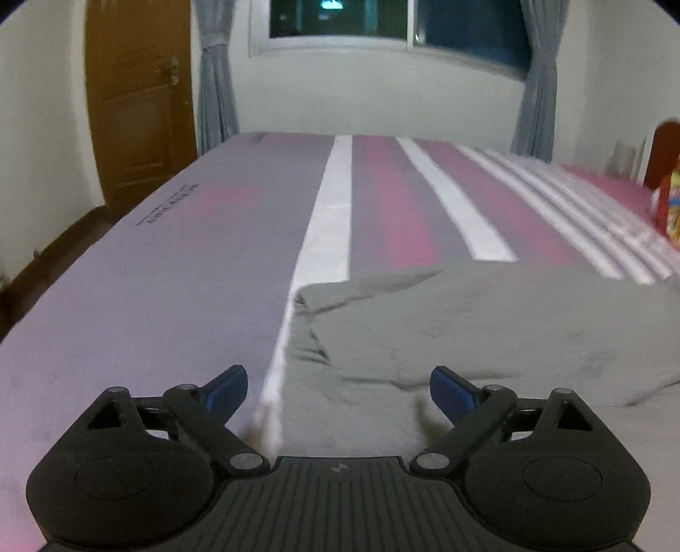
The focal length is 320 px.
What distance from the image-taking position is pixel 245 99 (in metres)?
1.413

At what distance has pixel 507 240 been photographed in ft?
1.221

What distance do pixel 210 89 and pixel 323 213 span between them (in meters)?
1.398

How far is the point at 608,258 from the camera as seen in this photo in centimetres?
36.8

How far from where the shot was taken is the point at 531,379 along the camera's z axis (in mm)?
194

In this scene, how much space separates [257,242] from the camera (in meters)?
0.330

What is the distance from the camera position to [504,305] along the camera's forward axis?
0.268 m

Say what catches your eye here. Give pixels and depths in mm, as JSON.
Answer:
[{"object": "wooden door", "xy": [136, 94], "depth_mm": 1249}, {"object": "bed sheet", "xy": [170, 272], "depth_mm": 279}]

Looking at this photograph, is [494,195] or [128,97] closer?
[494,195]

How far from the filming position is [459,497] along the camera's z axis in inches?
1.95

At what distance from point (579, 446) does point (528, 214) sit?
513 mm

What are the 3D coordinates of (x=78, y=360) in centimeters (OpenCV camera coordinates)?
(-21.0, 5.1, 18.2)

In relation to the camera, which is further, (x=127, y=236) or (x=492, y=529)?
(x=127, y=236)

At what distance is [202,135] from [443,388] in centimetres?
174.6

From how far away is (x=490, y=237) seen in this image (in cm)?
37.6

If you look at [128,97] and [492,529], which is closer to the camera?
[492,529]

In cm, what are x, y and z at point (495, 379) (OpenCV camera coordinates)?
(10.5, 5.8, 19.5)

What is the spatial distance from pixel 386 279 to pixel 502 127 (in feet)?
6.079
